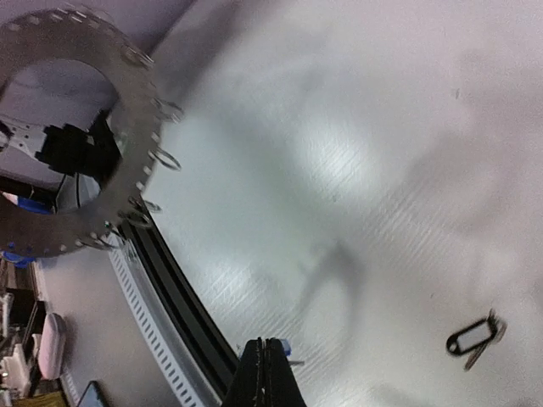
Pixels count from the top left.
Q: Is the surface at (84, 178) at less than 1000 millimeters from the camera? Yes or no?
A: Yes
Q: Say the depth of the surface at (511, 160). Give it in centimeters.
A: Close to 20 centimeters.
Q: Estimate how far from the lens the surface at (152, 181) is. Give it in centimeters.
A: I'd estimate 45 centimeters.
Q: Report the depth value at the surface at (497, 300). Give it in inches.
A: Close to 7 inches.
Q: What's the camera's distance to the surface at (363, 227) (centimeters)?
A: I'd say 26 centimeters.
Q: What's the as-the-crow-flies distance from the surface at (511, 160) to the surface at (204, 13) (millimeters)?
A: Close to 595 millimeters.
